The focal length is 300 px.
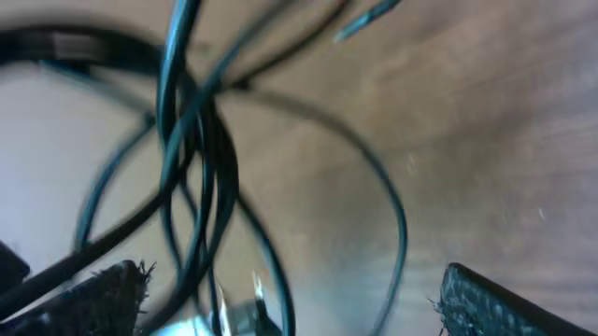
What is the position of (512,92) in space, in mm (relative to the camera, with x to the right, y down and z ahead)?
(123, -42, 171)

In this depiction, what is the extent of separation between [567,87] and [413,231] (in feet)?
0.504

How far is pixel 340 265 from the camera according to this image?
0.402 metres

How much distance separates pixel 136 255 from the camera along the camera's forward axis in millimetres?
773

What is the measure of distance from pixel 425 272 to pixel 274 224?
0.412 meters

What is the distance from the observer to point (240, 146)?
78.2 cm

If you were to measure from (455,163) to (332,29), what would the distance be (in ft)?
0.628

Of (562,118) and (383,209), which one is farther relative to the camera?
(383,209)

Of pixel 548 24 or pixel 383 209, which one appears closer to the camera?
pixel 548 24

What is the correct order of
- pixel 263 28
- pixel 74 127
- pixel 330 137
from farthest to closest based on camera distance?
1. pixel 74 127
2. pixel 263 28
3. pixel 330 137

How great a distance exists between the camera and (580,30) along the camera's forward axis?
14.0 cm

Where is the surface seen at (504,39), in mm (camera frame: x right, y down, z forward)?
(117, -72, 169)

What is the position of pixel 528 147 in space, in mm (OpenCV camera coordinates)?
(130, -10, 169)

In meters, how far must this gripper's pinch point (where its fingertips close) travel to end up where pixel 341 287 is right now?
0.347

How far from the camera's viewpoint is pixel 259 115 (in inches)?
23.44

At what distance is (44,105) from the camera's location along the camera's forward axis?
0.749 meters

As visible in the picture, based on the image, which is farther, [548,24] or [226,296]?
[226,296]

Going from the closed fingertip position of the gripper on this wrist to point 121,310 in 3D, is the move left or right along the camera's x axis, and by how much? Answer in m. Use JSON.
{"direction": "left", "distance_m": 0.046}

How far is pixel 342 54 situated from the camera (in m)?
0.310

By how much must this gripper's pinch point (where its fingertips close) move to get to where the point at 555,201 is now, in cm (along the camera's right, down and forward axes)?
(13.9, -1.6, 6.7)

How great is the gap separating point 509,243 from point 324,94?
23.6 cm

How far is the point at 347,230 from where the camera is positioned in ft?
1.209

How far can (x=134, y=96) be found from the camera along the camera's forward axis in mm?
832

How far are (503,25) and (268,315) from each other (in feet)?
2.836

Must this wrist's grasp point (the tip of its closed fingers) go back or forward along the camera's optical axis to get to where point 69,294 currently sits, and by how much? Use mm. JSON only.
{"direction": "back", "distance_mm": 26}

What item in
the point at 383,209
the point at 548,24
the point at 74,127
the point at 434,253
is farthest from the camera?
the point at 74,127

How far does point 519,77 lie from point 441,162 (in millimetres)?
76
